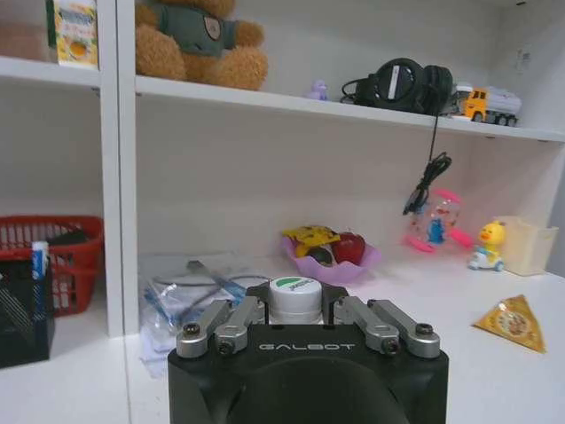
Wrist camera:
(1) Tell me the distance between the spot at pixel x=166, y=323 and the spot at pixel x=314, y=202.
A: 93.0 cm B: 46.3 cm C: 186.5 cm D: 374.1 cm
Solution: B
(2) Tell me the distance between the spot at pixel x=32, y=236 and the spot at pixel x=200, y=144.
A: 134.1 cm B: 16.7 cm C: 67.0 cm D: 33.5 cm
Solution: D
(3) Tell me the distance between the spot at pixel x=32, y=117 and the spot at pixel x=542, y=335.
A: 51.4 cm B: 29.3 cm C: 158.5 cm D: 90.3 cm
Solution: D
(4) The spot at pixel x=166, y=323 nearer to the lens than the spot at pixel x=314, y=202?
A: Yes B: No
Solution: A
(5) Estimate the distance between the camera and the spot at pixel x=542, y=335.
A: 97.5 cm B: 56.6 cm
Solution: B
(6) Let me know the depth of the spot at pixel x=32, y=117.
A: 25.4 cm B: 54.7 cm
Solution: B
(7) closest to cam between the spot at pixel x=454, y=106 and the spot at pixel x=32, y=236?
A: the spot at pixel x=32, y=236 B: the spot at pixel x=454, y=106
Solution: A
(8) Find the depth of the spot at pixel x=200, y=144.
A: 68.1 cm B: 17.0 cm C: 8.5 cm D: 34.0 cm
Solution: A
